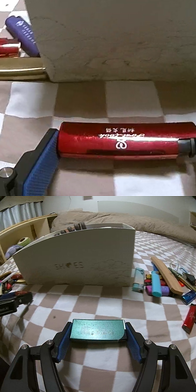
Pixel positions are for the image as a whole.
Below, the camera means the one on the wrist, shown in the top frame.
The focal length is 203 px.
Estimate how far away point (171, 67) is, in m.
0.158
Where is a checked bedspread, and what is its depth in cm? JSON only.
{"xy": [149, 195], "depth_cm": 10.1}
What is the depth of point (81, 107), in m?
0.142
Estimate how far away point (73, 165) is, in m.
0.111
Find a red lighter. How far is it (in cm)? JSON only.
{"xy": [127, 141], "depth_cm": 10.4}
